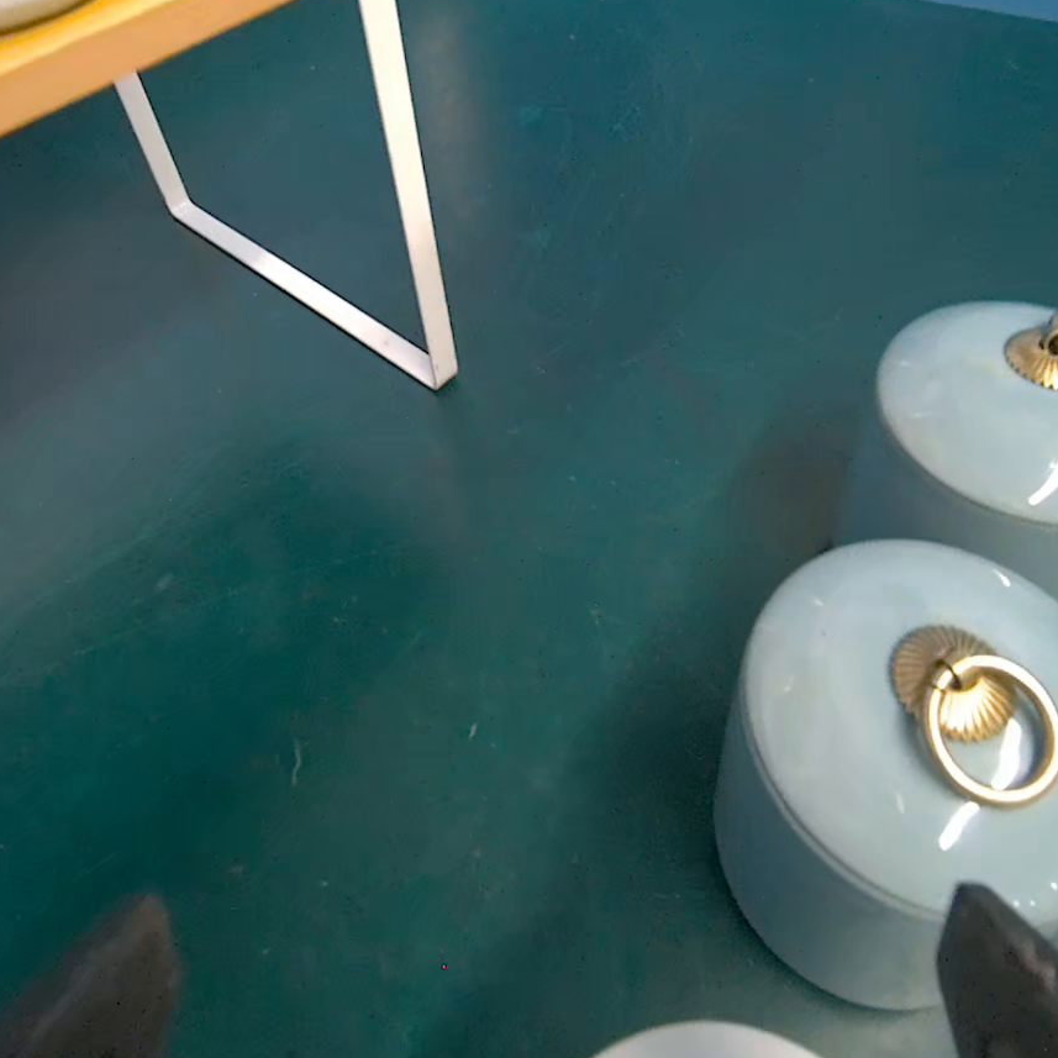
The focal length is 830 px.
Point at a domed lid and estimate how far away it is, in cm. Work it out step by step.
Position in the image: (1040, 417)
Endpoints: (1018, 516), (1052, 313)
Size in pixels = √((1052 - 1018)² + (516 - 313)²) = 206 px
Real size ≈ 4.7 cm
Distance = focal length · real size / size in pixels = 830 · 4.7 / 206 = 18.9 cm
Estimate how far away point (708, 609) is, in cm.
25.4
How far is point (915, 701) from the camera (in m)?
0.147
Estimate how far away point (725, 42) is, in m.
0.473
